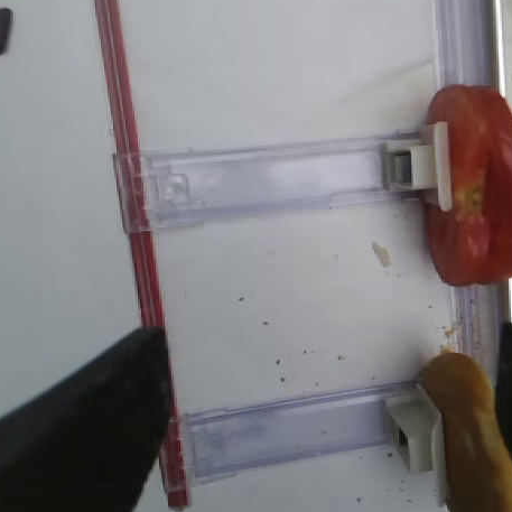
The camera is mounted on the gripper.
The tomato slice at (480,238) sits 14.1 cm from the gripper's fingertips.
